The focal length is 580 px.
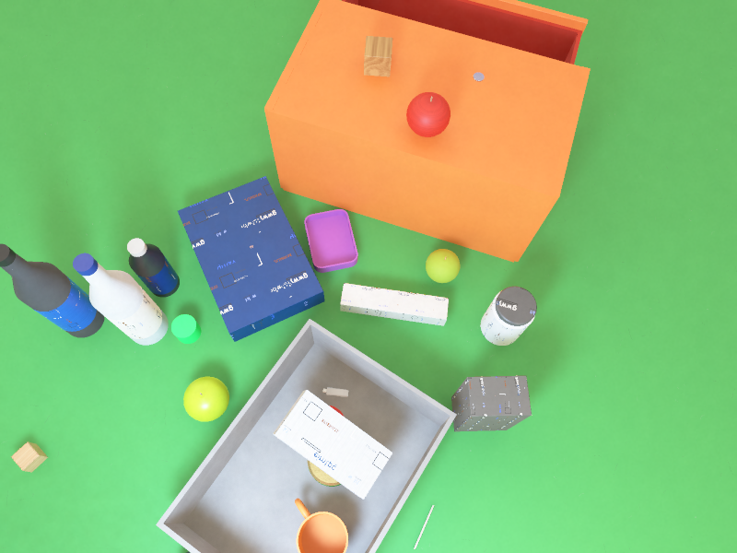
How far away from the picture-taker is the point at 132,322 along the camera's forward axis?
100.1cm

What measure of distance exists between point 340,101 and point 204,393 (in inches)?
22.25

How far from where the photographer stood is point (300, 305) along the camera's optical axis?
111.8 cm

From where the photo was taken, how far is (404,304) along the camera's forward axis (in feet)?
3.68

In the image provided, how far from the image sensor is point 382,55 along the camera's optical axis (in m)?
1.01

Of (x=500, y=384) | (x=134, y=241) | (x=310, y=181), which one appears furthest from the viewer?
(x=310, y=181)

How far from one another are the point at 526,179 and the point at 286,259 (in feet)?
1.55

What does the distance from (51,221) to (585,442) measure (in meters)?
1.15

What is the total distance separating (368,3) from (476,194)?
1.787ft

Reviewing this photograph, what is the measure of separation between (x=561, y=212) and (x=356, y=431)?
670mm

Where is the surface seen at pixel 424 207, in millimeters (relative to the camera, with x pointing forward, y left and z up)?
(1133, -109, 134)

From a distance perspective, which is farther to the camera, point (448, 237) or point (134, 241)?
point (448, 237)

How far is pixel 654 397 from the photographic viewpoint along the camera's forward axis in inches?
43.47

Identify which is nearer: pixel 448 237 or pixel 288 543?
pixel 288 543

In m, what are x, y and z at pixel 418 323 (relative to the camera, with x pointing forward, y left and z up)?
(1.149, -0.100, -0.092)

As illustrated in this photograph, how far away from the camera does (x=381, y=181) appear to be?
109.8cm

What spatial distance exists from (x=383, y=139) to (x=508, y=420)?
52.1cm

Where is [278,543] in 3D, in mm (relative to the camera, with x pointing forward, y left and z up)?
(985, 152, -453)

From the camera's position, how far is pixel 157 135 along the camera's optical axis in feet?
4.29

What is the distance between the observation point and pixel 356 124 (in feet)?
3.32

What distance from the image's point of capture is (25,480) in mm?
1015

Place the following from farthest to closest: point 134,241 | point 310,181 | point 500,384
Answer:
point 310,181, point 134,241, point 500,384
